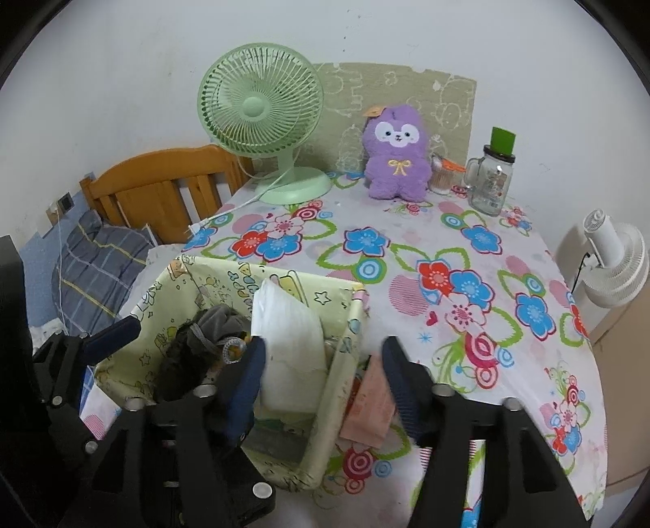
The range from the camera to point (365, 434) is 192 millimeters.
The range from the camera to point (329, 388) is 140 millimeters.
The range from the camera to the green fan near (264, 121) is 337 millimeters.
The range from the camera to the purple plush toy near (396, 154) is 434 millimeters.
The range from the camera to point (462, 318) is 274 millimeters.
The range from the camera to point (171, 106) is 502 millimeters.
